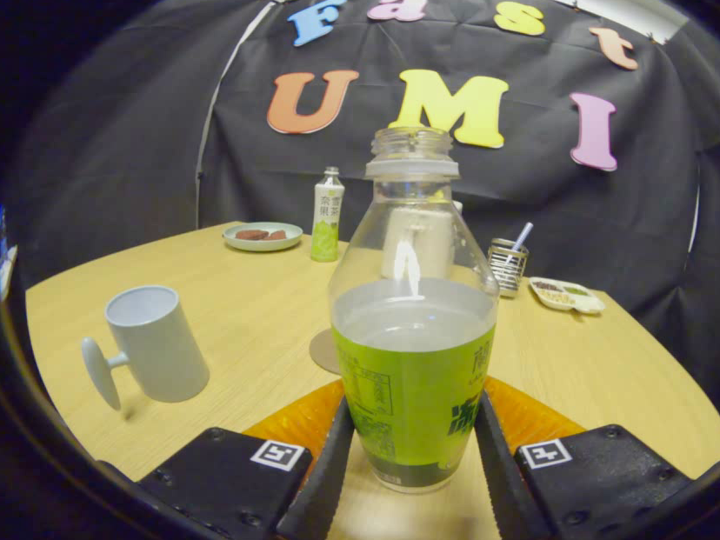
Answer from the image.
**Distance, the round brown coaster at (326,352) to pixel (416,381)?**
24.4 cm

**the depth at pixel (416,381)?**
8.5 cm

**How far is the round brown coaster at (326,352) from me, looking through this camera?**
31.2 cm

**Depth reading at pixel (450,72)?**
59.5 cm

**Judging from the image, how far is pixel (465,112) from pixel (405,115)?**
17.3 cm

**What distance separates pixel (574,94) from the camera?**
45.6 cm

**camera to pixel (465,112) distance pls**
62.1 cm

